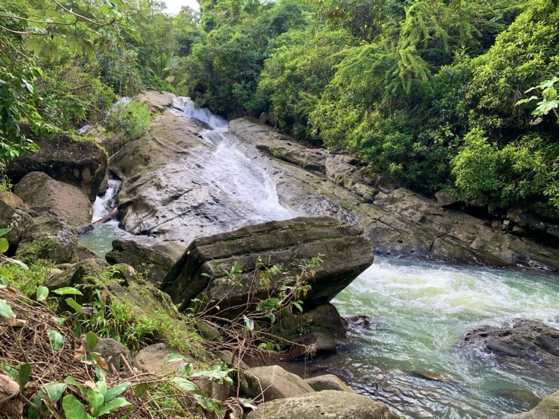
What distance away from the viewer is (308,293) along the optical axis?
555cm

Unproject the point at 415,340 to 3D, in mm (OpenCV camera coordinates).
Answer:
(2234, 2145, 6008)

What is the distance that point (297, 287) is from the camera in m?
4.05

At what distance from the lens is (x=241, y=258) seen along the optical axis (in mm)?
5379

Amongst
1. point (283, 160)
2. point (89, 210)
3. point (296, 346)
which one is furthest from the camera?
point (283, 160)

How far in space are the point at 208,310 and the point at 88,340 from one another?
2.47 metres

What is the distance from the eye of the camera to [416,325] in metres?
6.53

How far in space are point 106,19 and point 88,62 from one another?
1425cm

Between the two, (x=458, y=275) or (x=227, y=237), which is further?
(x=458, y=275)

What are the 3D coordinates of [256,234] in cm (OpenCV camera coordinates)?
(-37, 39, 582)

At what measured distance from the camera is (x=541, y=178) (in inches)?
379

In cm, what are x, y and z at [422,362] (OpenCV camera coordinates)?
(207, 222, 530)

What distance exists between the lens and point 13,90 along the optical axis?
3045mm

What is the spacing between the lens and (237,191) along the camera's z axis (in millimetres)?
13828

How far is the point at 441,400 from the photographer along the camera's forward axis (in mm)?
4379

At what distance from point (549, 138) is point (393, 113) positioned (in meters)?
5.06

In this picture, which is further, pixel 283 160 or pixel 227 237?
pixel 283 160

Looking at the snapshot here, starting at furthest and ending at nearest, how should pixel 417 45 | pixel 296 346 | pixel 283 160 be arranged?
pixel 283 160 > pixel 417 45 > pixel 296 346

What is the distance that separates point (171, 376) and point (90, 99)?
12.0m

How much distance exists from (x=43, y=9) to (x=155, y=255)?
547 centimetres

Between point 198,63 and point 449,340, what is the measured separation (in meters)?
22.4

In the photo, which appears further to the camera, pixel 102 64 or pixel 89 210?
pixel 102 64

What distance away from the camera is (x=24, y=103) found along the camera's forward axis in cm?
362
